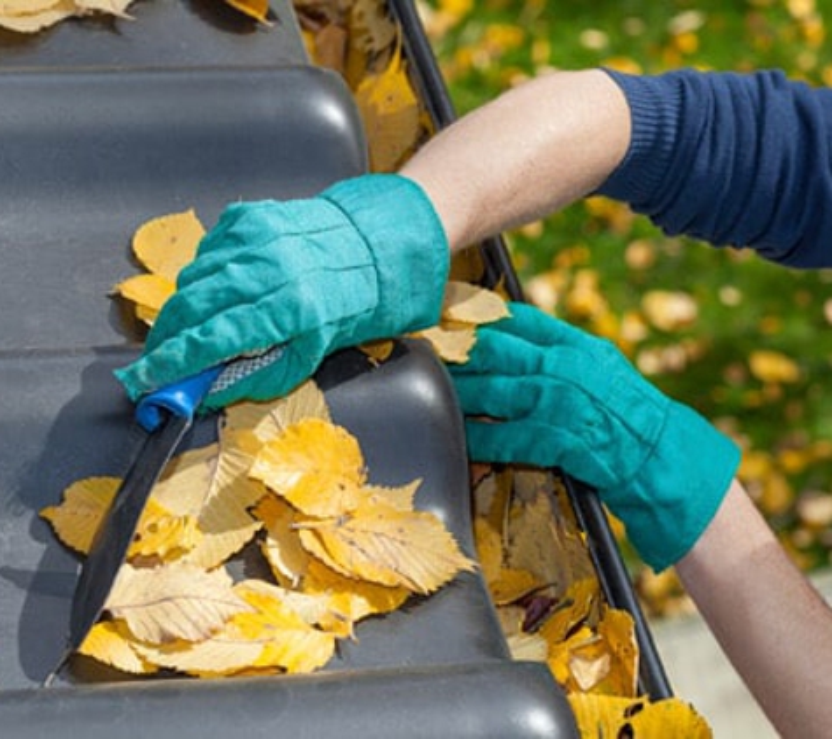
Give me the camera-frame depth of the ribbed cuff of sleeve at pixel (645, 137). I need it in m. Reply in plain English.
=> Its depth is about 1.91 metres.
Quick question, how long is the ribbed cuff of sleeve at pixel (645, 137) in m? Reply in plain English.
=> Somewhere around 0.10 metres.
